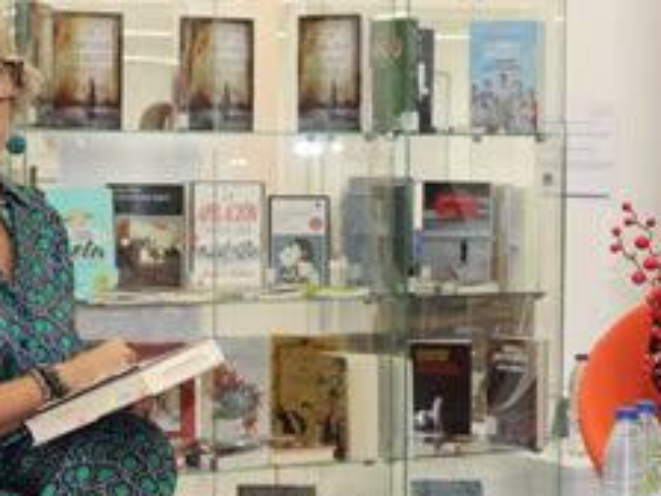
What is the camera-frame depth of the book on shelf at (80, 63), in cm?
403.9
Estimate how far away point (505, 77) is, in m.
4.543
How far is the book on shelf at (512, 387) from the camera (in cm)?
452.7
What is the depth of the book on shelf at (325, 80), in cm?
430.9
